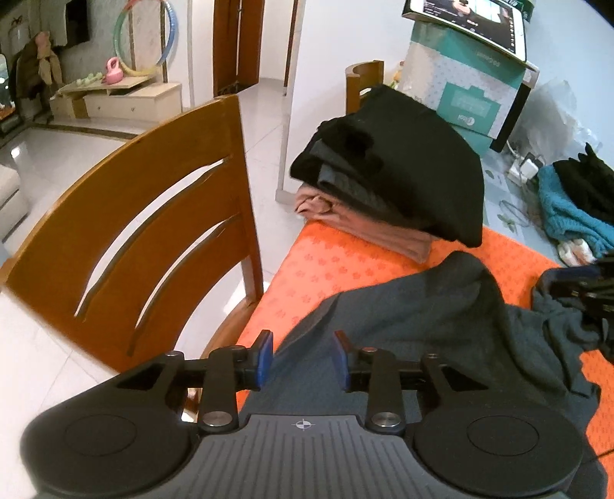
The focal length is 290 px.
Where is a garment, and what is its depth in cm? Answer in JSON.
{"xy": [314, 205], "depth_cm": 38.0}
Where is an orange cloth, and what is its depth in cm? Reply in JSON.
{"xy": [327, 262], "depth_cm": 35.5}
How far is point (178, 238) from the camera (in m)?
0.422
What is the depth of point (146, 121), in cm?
203.0
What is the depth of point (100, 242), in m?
0.282
